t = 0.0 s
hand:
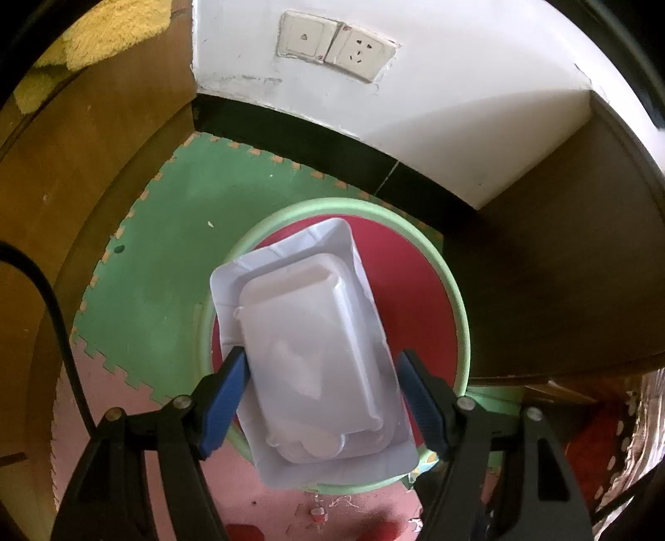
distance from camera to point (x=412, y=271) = 263 mm.
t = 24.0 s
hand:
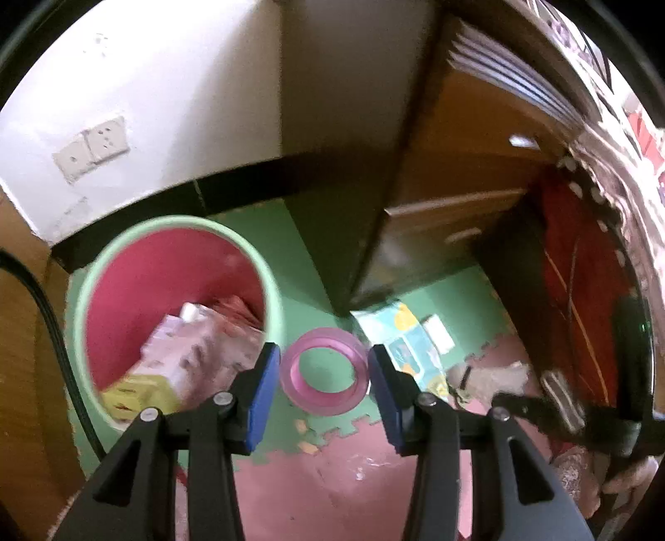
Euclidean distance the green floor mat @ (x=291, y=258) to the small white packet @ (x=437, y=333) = 345 mm.
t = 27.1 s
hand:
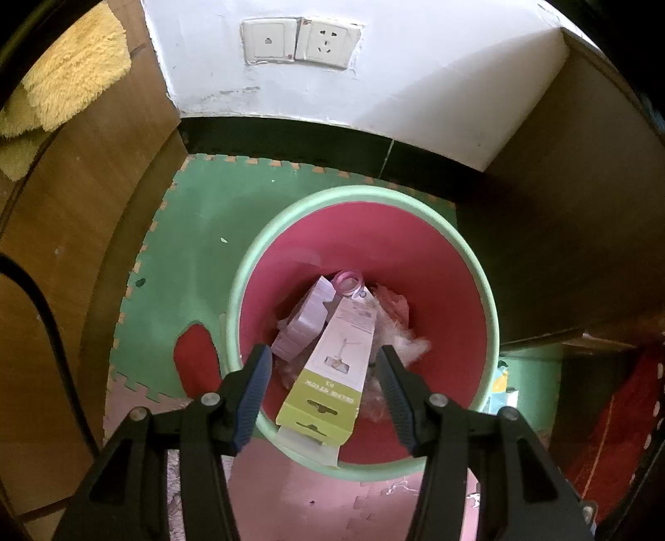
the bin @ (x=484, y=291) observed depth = 210 mm.
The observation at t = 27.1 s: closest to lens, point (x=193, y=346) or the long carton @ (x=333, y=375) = The long carton @ (x=333, y=375).
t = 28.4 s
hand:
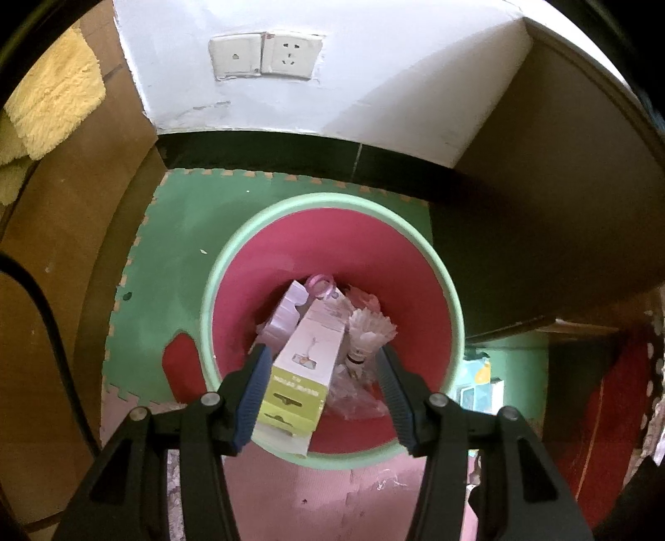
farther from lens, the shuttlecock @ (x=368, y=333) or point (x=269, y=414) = The shuttlecock @ (x=368, y=333).
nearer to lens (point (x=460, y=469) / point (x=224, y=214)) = Point (x=460, y=469).
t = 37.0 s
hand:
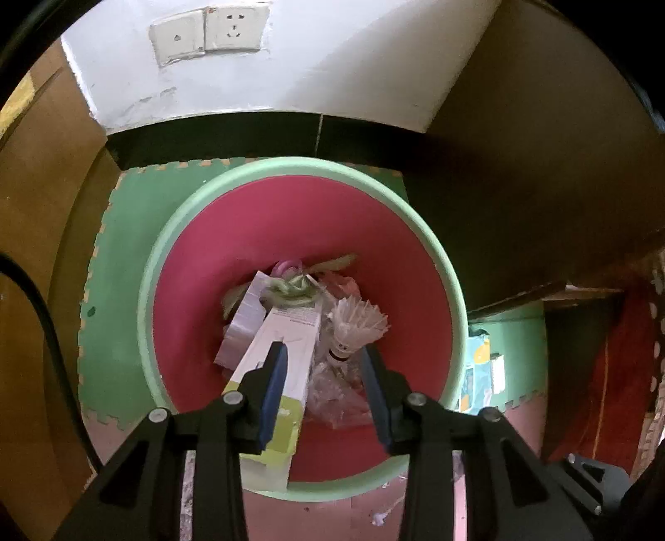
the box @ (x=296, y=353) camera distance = 203 mm.
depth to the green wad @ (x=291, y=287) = 297 mm.
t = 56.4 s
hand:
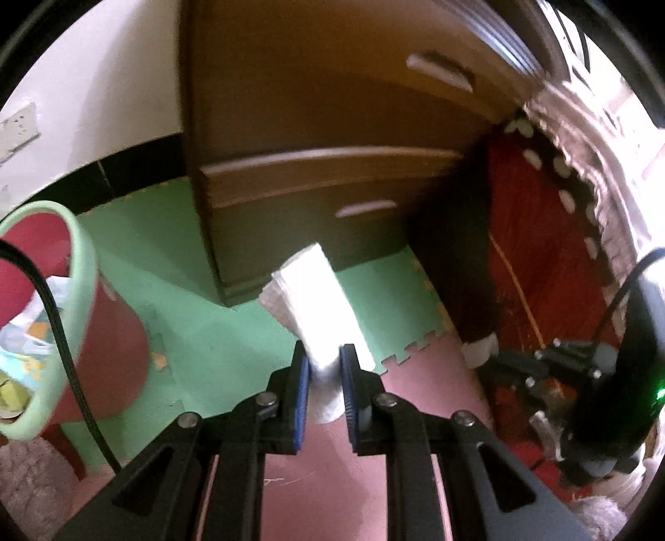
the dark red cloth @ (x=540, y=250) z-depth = 275 mm.
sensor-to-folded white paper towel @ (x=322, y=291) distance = 115 mm.
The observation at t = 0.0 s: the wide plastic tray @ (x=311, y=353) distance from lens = 99 mm.
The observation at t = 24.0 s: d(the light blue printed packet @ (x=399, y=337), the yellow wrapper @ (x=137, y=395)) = 421 mm.
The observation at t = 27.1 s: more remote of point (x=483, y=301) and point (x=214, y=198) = Point (x=214, y=198).
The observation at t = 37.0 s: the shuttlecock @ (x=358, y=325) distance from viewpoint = 276 mm.
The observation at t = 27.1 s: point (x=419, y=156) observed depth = 452 mm.
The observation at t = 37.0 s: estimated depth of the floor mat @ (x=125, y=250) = 394 mm.
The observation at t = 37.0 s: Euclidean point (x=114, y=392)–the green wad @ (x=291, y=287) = 396 mm.
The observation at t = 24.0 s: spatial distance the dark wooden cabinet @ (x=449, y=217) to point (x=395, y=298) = 257 mm.
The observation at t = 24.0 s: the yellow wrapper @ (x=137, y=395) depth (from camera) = 158 mm.
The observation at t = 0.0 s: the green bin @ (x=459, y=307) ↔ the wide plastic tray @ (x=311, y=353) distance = 189 mm.
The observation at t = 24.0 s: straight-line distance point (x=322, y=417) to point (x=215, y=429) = 389 mm.
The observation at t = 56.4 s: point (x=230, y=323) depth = 400 mm.
